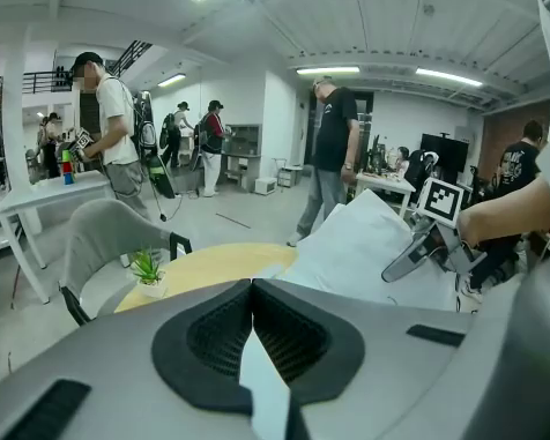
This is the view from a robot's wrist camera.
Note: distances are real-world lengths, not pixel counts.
distance between the point at (381, 76) and the point at (404, 143): 1.87 m
the point at (381, 76) depth: 2.83 m
estimated depth of the point at (261, 225): 2.21 m
the point at (392, 194) depth value: 2.11 m
deeper object, the point at (215, 58) vs the point at (404, 143): the point at (404, 143)
the point at (202, 89) camera depth: 3.21 m
the point at (252, 150) depth (from camera): 3.18 m
